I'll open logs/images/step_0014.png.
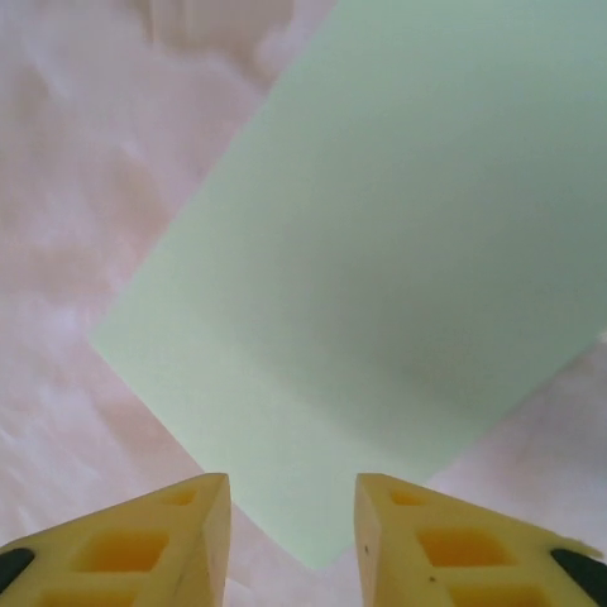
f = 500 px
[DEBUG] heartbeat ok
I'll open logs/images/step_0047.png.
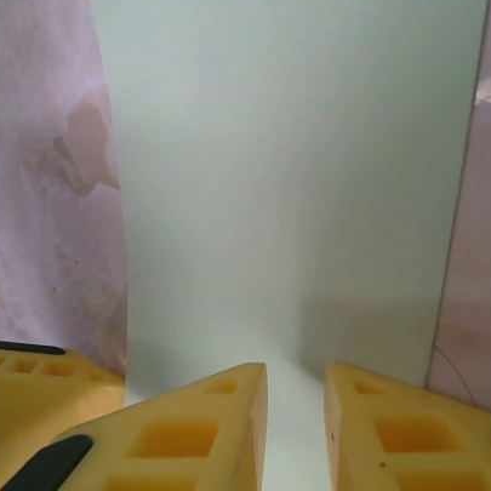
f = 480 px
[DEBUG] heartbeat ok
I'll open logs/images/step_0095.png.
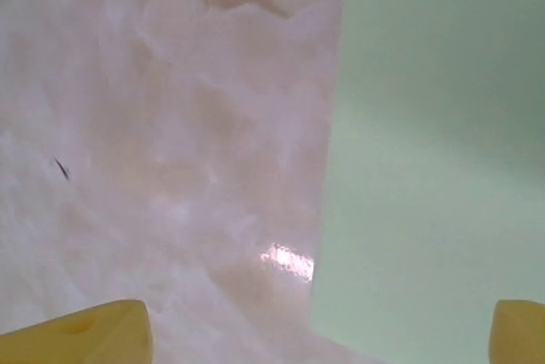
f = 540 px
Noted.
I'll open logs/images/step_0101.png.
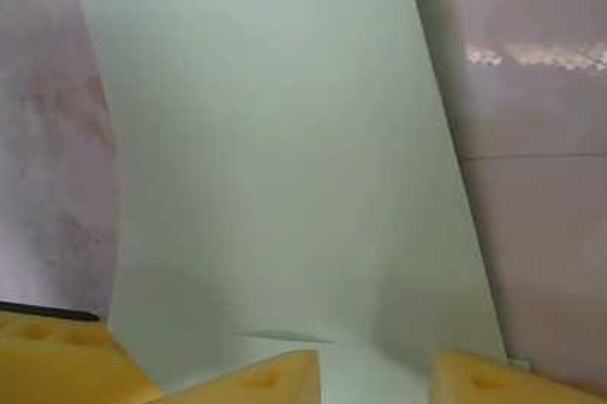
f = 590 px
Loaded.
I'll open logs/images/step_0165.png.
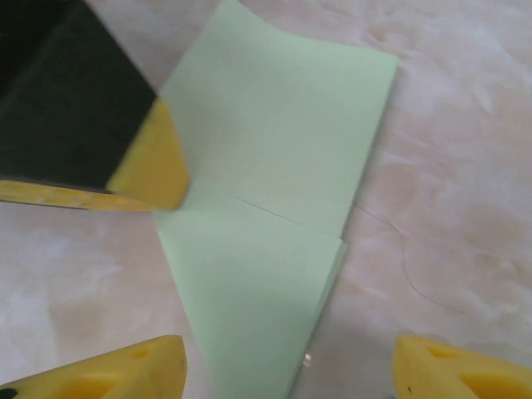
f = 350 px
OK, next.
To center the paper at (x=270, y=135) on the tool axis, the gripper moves 0.9 centimeters to the left and 3.3 centimeters up.
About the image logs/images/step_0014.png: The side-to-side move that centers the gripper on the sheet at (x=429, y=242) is 3.2 centimeters to the right.
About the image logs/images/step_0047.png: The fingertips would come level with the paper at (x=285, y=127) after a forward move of 1.4 centimeters.
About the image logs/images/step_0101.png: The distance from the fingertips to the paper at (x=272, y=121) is 4.8 centimeters.
